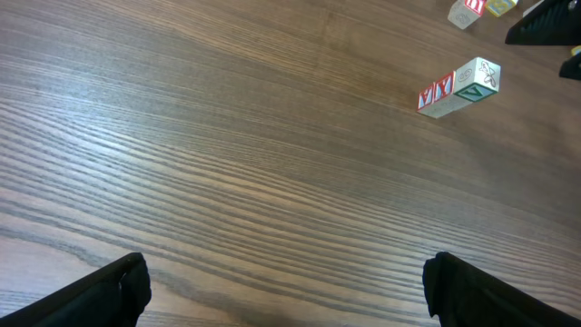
Depth-wise, of pixel (62, 31) and pixel (477, 248), the nearer is pixel (62, 31).
Between pixel (446, 196) and pixel (477, 248), the distance is 2.9 inches.
The camera is separated from pixel (231, 82) by 12.7 inches.
From where the picture was taken, pixel (446, 196) is about 14.2 inches away.
